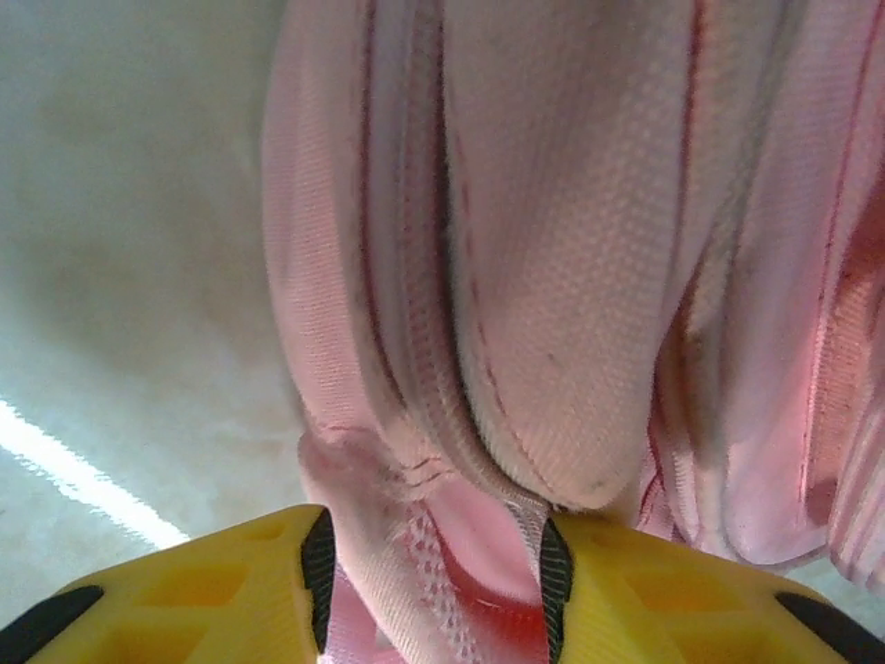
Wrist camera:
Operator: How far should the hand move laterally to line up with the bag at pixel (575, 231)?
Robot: Right by 1.8 centimeters.
